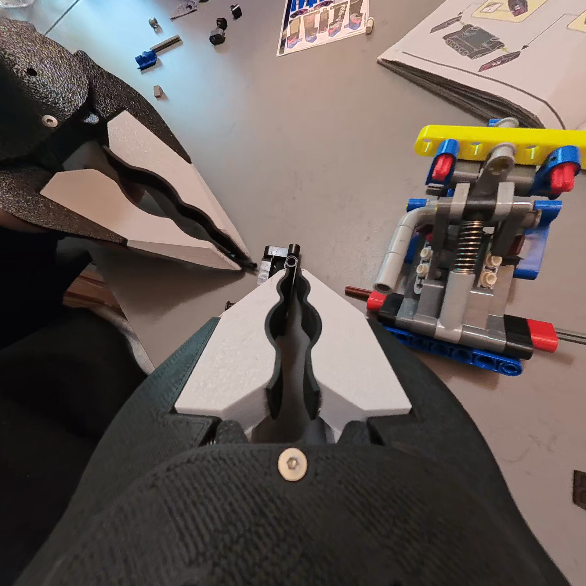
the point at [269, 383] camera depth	7.0cm
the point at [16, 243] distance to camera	21.7cm
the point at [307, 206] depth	17.0cm
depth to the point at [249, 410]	6.8cm
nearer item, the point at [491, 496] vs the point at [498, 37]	the point at [491, 496]
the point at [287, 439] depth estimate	13.3cm
